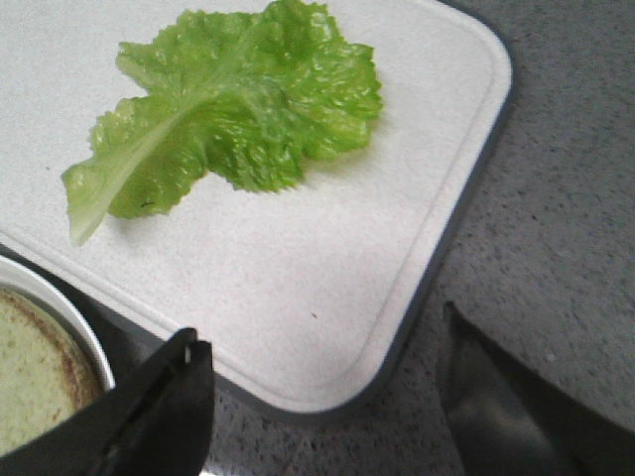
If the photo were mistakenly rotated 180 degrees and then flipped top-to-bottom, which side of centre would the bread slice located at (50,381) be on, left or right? Right
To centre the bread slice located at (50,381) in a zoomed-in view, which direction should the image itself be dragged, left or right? Right
